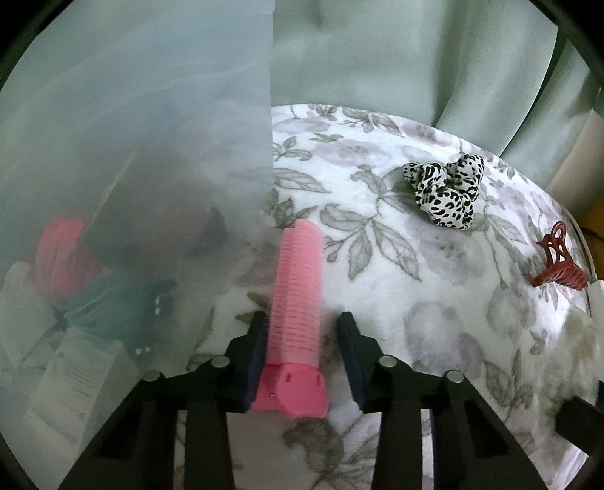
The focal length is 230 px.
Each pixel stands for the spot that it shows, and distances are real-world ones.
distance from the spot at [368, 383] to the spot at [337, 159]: 19 cm
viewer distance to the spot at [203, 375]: 7 cm
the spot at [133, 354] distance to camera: 9 cm
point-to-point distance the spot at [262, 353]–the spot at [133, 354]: 8 cm
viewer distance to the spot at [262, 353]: 9 cm
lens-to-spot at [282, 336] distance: 10 cm
